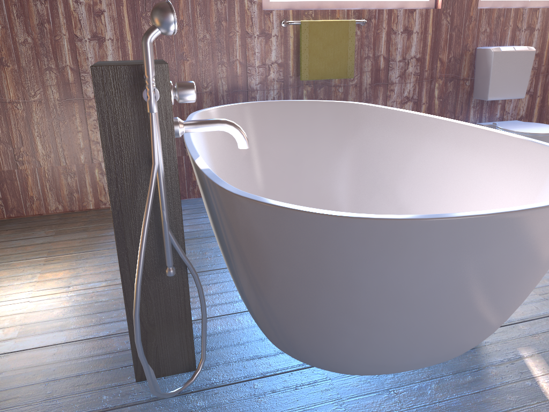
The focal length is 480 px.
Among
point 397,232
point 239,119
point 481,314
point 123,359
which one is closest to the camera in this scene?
point 397,232

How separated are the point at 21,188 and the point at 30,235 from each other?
426 millimetres

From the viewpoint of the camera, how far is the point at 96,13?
8.88ft

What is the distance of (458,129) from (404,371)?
42.1 inches

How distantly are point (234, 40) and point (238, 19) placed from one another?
13cm

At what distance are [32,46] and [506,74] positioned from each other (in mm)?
3071

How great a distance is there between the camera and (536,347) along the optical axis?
5.30ft

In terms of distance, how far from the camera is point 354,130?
8.70ft

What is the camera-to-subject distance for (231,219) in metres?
1.25

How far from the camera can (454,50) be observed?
3.37 m

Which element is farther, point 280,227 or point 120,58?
point 120,58

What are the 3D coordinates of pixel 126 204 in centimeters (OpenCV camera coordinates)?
(-41, 0, 131)

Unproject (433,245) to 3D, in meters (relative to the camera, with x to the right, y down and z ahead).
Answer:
(0.34, 0.08, 1.03)

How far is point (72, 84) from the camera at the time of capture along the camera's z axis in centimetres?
279

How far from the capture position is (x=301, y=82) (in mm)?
3149

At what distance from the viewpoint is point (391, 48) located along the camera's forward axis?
3.24 meters

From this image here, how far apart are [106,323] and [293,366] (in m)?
0.75

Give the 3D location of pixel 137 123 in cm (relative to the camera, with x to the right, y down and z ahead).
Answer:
(-36, -22, 124)

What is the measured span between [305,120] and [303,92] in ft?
1.54

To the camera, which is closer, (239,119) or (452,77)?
(239,119)

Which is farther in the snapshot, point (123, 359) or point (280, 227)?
point (123, 359)

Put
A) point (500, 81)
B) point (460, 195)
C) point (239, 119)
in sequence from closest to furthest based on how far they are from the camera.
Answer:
point (460, 195)
point (239, 119)
point (500, 81)

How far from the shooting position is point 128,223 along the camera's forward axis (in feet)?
4.34
